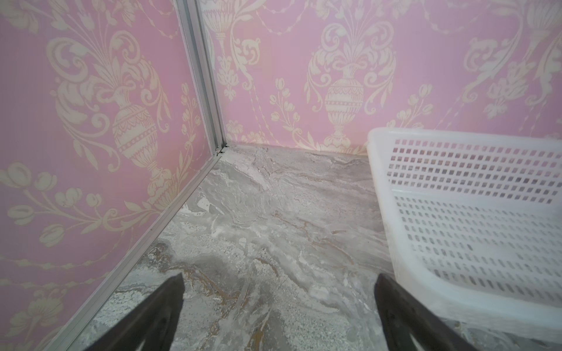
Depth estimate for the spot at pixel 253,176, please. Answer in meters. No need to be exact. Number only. 0.42
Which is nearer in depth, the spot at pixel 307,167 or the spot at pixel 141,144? spot at pixel 141,144
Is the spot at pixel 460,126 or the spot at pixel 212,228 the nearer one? spot at pixel 212,228
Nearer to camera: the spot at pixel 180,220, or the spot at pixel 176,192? spot at pixel 180,220
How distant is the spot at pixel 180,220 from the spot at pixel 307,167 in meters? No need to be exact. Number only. 0.27
